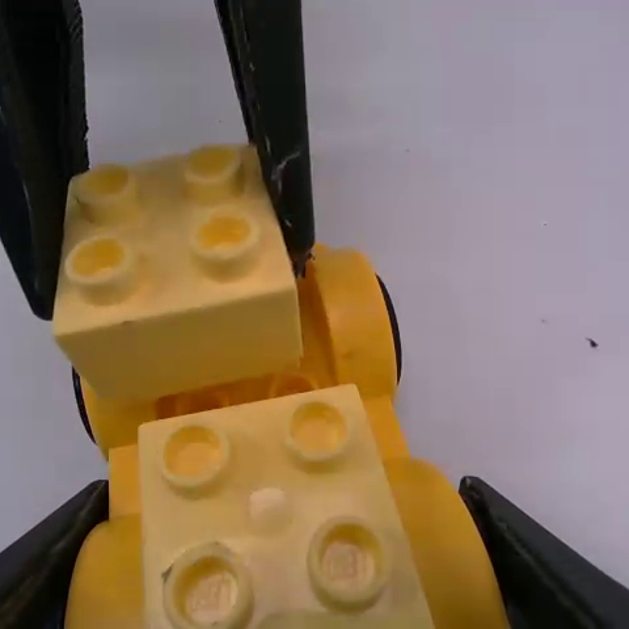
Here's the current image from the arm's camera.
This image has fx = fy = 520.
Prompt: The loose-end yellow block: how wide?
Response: I'd say 1.2 inches.

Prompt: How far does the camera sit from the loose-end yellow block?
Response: I'd say 2.7 inches.

